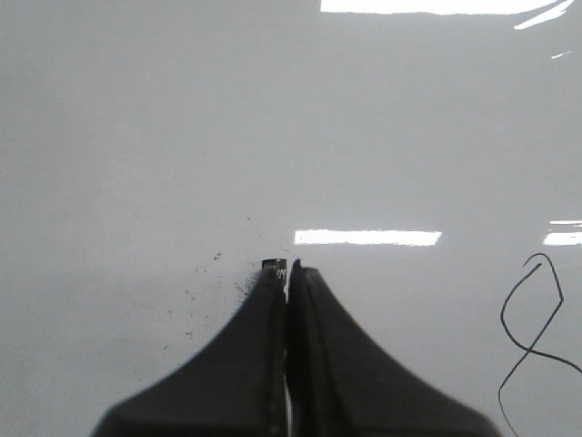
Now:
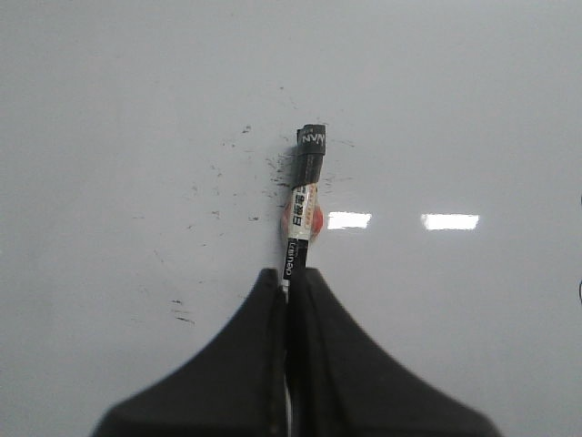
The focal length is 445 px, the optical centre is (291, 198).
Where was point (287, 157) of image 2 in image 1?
[254, 281]
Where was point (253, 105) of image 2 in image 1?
[223, 234]
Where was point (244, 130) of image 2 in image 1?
[215, 257]
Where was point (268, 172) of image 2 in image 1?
[237, 295]
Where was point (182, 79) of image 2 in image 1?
[159, 212]
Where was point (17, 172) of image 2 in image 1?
[6, 300]
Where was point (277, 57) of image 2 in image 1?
[245, 192]
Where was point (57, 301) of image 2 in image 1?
[45, 418]
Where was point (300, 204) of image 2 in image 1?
hidden
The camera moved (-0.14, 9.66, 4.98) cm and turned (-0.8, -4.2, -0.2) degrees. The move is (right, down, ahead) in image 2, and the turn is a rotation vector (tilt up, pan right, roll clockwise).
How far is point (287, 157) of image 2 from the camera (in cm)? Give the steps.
Match in image 1: (254, 281)
Lens distortion: small
Corrected for the turn = (254, 281) rotated by (0.8, 4.2, 0.2) degrees = (286, 274)
Disparity in y = 274 - 157 = 117 px
Pixels from centre = 274 - 198 = 76 px
Depth = (focal length * move down - pixels from centre * move ahead) / disparity = (445 * 9.66 - 76 * 4.98) / 117 = (4298.7 - 378.48) / 117 = 3920.22 / 117 = 33.5 cm
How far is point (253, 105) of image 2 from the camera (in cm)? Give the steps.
Match in image 1: (223, 234)
Lens distortion: small
Corrected for the turn = (223, 234) rotated by (0.8, 4.2, 0.2) degrees = (256, 227)
Disparity in y = 227 - 105 = 122 px
Pixels from centre = 227 - 198 = 29 px
Depth = (focal length * move down - pixels from centre * move ahead) / disparity = (445 * 9.66 - 29 * 4.98) / 122 = (4298.7 - 144.42) / 122 = 4154.28 / 122 = 34.1 cm
